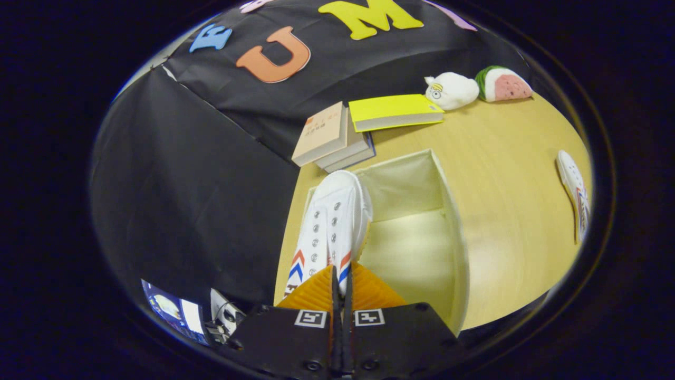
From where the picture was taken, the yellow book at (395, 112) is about 400 mm away.
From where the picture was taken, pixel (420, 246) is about 281 mm away.
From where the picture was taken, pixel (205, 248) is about 548 mm away.
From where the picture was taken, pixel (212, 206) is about 612 mm away.
